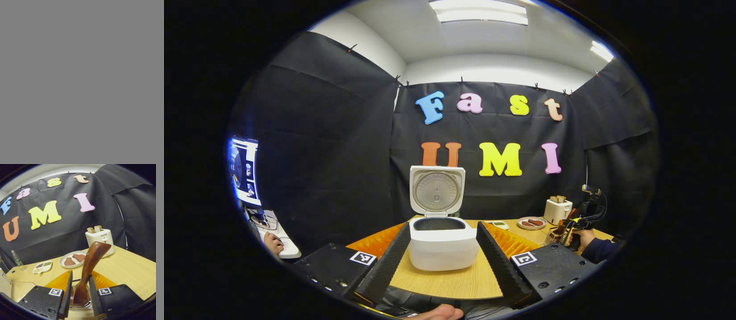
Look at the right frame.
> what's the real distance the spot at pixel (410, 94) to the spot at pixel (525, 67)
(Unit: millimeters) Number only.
1672
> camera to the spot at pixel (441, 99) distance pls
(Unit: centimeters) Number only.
121.4
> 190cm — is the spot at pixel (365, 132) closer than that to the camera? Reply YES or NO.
YES
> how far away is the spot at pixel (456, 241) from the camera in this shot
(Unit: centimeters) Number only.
31.3
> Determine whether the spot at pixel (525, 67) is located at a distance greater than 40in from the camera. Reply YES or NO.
YES
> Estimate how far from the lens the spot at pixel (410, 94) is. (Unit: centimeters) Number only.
122.7
